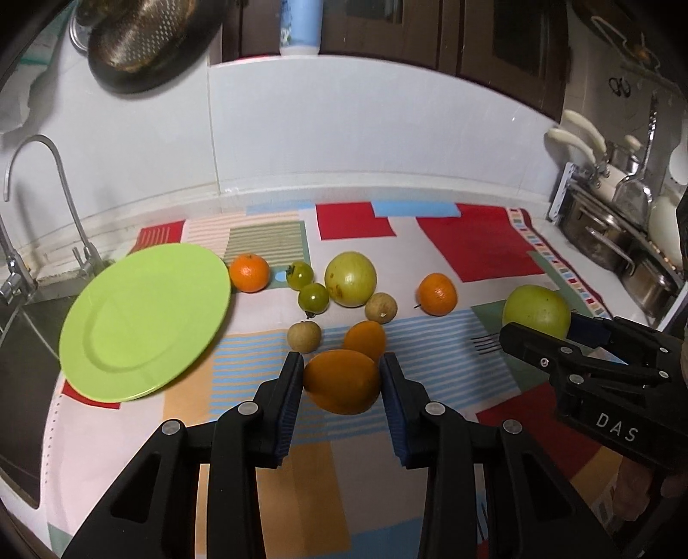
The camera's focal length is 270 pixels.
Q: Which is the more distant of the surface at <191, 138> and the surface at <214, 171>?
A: surface at <214, 171>
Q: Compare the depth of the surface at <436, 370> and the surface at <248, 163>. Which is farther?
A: surface at <248, 163>
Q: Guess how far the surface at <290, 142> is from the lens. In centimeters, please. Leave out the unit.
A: 33.6
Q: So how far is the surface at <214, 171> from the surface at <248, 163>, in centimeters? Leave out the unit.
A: 5.5
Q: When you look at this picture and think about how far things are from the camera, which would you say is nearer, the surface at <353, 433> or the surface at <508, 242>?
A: surface at <353, 433>
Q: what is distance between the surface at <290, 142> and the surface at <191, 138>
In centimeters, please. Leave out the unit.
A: 15.2
